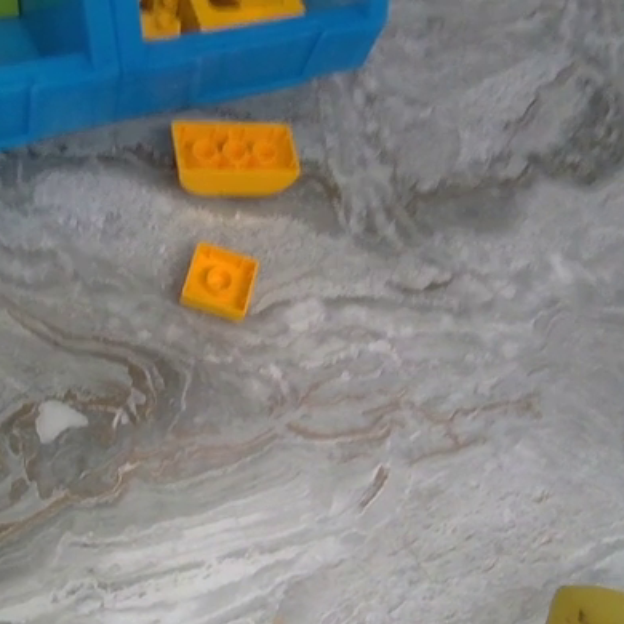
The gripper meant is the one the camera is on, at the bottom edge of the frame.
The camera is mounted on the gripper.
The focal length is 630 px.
Which direction and how far sideways to align the fingertips with the bright blue plastic divided bin at (72, 64)?
(A) 71 mm to the left
(B) 71 mm to the right
(A) 71 mm to the left
Which direction and how far sideways to align the fingertips with the small orange plastic brick at (221, 276)?
5 mm to the left.
Which direction and how far sideways to align the fingertips with the orange studded plastic brick at (224, 159)?
4 mm to the left.
